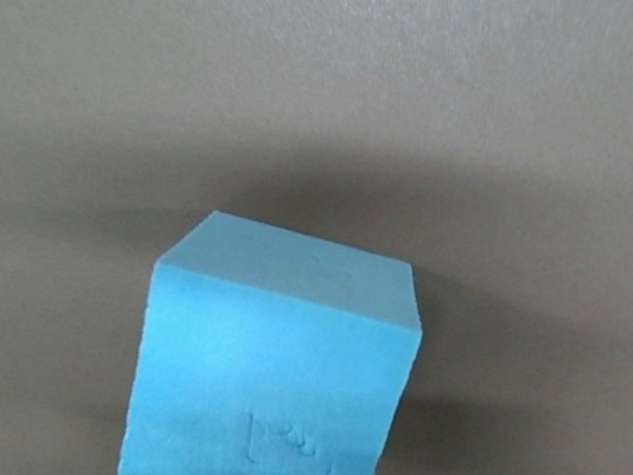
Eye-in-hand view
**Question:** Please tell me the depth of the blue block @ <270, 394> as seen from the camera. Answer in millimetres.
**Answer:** 144

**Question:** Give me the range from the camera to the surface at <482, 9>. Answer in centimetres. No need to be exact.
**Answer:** 18

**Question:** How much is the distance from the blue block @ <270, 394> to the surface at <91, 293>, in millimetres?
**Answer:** 89

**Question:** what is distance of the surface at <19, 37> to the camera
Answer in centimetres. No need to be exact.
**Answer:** 19

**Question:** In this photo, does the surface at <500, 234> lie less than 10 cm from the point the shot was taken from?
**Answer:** No

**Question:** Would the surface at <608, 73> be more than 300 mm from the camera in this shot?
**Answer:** No

